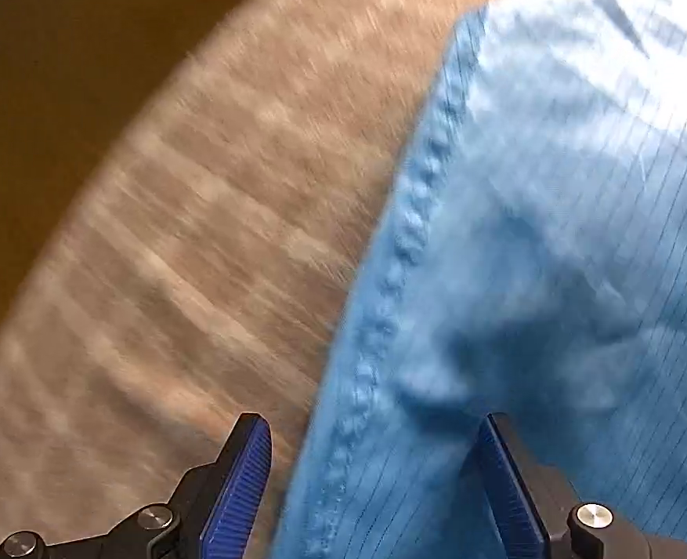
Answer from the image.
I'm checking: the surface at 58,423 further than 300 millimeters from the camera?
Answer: no
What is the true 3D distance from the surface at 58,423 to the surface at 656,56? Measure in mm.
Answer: 278 millimeters
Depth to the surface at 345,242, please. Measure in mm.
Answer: 153 millimeters
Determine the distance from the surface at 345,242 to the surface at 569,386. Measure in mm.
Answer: 82 millimeters
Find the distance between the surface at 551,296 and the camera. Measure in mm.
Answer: 130 millimeters
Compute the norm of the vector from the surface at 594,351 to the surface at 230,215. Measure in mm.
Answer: 127 millimeters
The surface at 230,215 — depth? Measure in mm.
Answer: 166 millimeters
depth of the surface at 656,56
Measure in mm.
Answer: 145 millimeters
